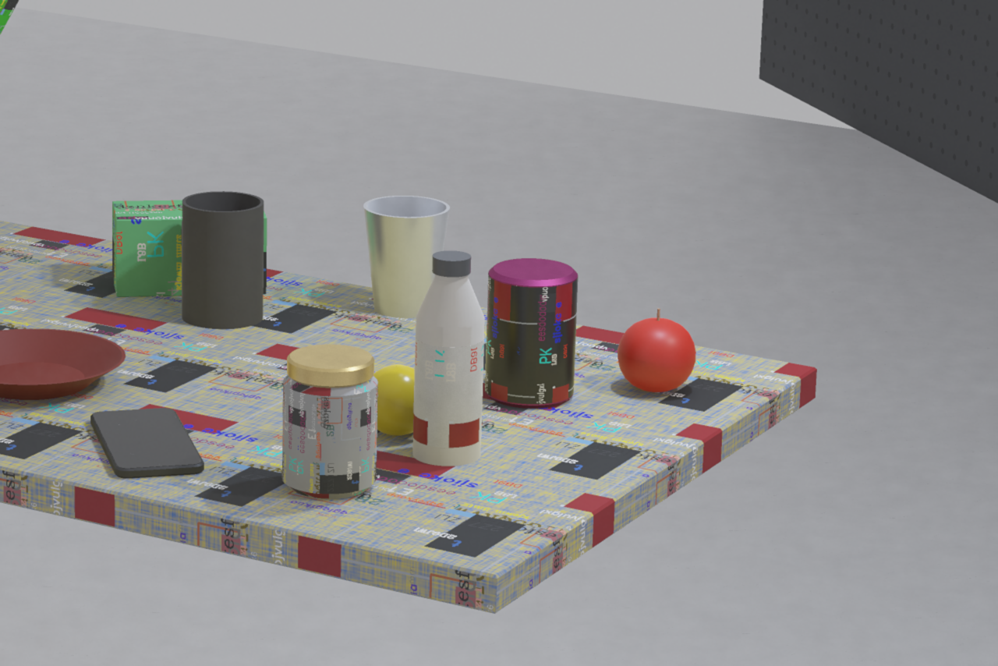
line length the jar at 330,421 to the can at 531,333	0.28 metres
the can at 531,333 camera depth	2.76 metres
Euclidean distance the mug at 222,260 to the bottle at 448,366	0.40 metres
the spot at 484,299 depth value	6.04 metres
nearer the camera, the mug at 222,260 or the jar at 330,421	the jar
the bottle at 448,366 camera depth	2.61 metres
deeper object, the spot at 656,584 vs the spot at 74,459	the spot at 656,584
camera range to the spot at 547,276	2.76 metres
